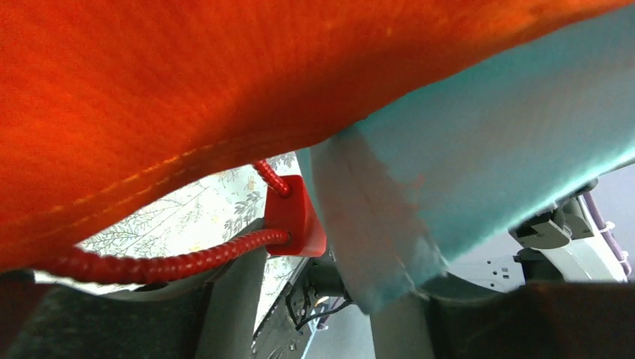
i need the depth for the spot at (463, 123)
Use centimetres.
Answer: 7.6 centimetres
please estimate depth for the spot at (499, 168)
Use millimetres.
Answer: 74 millimetres
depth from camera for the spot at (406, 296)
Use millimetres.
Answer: 73 millimetres
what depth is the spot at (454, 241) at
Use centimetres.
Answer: 7.4 centimetres
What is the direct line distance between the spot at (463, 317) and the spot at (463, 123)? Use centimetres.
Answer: 4.8 centimetres
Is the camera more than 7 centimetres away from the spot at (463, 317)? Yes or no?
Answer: no
